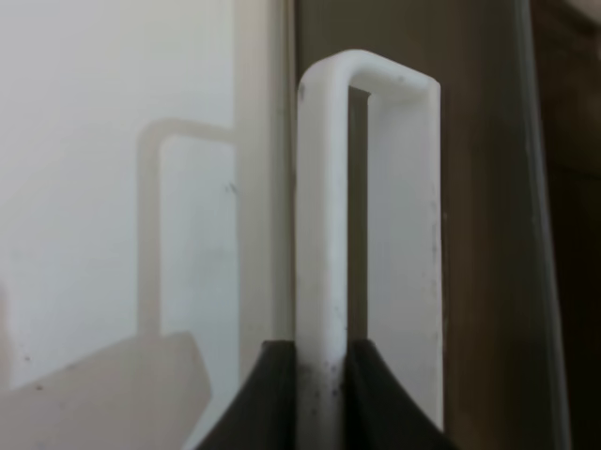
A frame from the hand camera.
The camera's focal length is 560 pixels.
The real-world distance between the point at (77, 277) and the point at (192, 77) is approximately 7 cm.
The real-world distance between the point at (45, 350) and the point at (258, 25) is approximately 12 cm.
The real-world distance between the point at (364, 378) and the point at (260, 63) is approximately 12 cm.
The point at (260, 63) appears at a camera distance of 18 cm.
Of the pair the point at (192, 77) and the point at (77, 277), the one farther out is the point at (192, 77).
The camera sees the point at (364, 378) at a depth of 10 cm.
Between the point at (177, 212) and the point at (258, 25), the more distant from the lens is the point at (258, 25).
